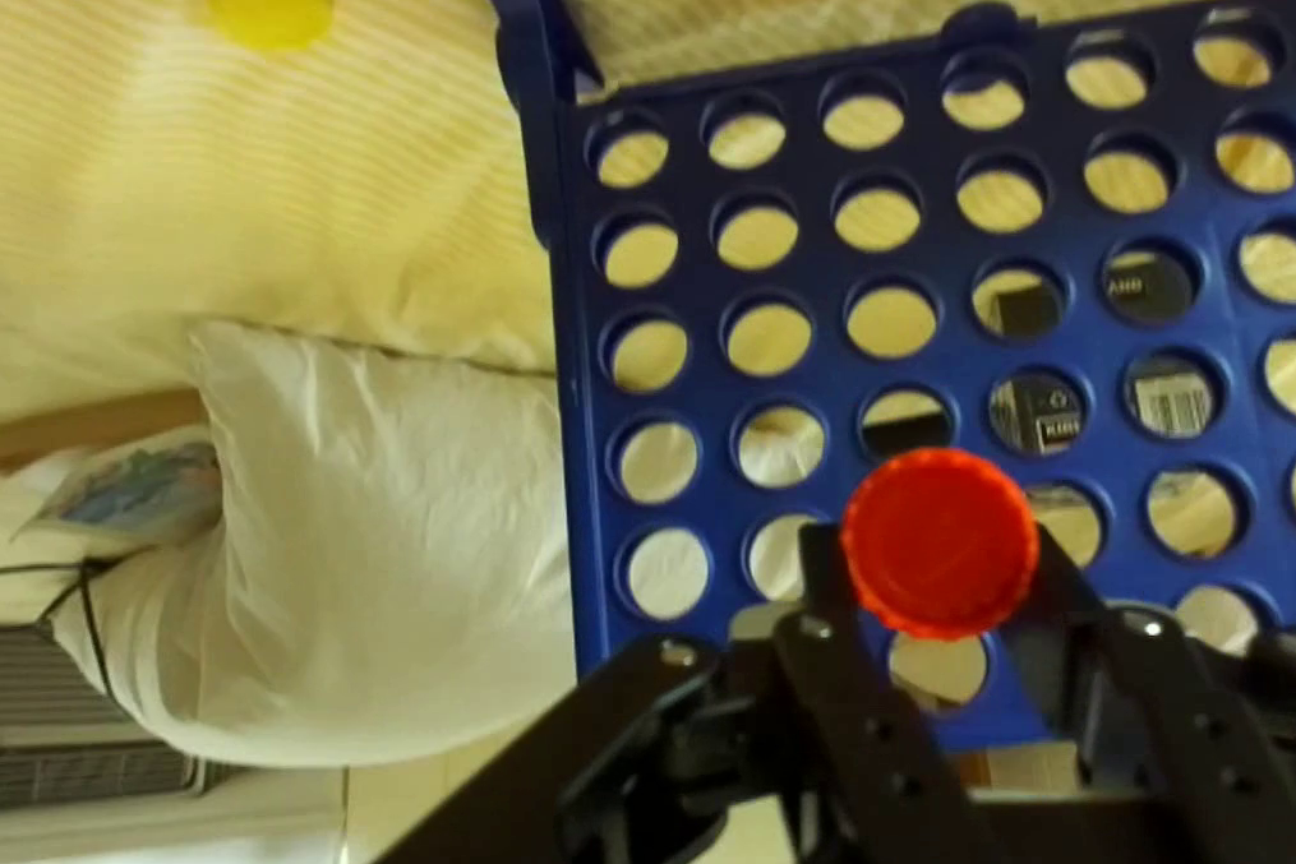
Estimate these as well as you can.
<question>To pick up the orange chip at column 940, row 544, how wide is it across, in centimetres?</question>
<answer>About 3.3cm</answer>
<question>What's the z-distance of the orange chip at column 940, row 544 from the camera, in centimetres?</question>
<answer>About 15.1cm</answer>
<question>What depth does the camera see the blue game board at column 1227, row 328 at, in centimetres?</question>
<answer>About 24.0cm</answer>
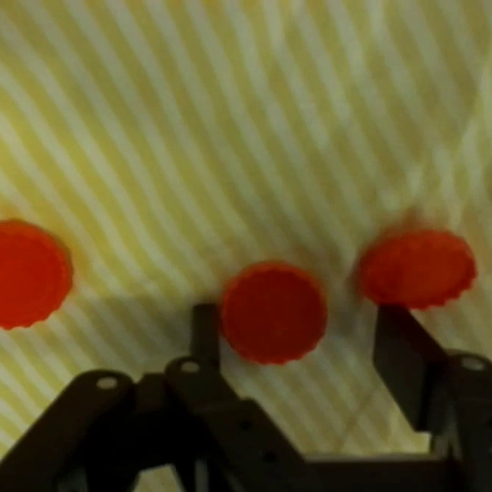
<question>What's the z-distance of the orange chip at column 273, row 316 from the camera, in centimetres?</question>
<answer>About 15.9cm</answer>
